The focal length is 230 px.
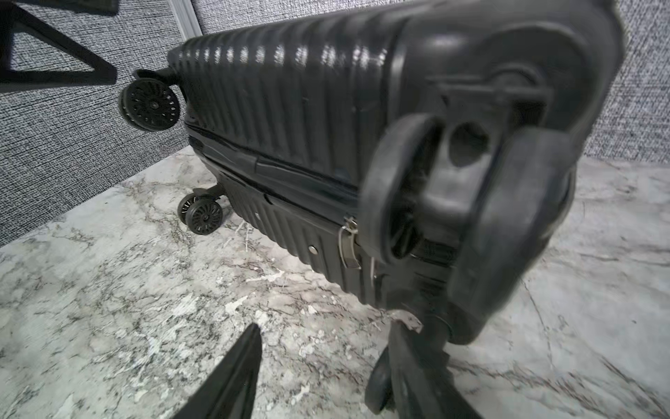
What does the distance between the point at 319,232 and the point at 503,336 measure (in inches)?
7.27

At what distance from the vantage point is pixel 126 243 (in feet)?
1.269

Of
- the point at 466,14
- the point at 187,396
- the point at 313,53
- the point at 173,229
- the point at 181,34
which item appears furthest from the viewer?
the point at 181,34

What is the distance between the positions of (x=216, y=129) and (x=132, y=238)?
31.1 cm

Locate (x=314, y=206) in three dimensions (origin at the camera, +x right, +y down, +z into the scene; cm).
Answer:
(-0.8, 0.2, 15.3)

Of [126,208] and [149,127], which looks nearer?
[149,127]

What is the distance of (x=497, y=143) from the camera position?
0.069 metres

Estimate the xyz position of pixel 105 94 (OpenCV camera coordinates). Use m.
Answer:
(-0.489, -0.225, 0.517)

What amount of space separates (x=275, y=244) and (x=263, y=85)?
229 mm

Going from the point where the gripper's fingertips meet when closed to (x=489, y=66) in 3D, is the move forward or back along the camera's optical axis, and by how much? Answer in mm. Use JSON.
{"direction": "back", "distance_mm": 19}

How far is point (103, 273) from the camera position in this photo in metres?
0.342

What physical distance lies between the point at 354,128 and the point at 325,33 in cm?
4.6

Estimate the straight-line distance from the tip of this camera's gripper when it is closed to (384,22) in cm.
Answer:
12.4

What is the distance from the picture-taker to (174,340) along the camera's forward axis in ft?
0.823

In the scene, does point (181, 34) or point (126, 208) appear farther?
point (181, 34)

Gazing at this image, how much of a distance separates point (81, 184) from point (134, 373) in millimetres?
490

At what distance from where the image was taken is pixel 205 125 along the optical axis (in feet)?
0.764

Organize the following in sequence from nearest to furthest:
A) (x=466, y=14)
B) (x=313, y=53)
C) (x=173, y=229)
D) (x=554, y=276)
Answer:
(x=466, y=14)
(x=313, y=53)
(x=554, y=276)
(x=173, y=229)

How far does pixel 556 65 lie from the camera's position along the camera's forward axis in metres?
0.068

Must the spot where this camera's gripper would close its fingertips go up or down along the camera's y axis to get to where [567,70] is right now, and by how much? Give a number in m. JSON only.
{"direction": "up", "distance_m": 0.086}

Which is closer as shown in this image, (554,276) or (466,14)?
(466,14)

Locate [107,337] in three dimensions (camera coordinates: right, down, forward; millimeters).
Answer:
(-248, 142, 265)

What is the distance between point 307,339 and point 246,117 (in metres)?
0.197

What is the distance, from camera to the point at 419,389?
68 mm

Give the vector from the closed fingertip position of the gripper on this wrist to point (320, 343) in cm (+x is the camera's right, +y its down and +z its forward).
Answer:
(-0.6, 7.6, 13.2)

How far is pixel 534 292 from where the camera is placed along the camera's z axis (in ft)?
0.754

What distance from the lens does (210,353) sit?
0.772ft
